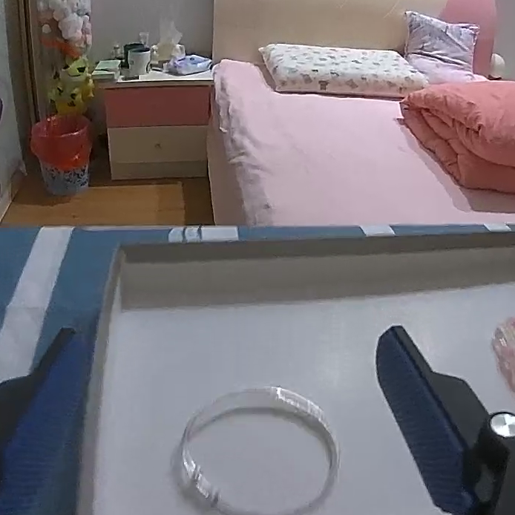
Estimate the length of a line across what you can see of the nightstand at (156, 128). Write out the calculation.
Physical size ≈ 45.6 cm
Endpoints: (154, 70), (158, 177)
Size in pixels = √((158 - 154)² + (177 - 70)²) = 107 px
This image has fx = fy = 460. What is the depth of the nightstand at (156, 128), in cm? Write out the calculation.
Depth = focal length × physical size / size in pixels = 460 × 45.6 / 107 = 196.0 cm
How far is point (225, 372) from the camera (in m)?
0.23
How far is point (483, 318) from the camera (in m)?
0.27
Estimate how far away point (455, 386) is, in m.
0.08
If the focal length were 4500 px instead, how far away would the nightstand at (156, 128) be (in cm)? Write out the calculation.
Depth = focal length × physical size / size in pixels = 4500 × 45.6 / 107 = 1917.8 cm
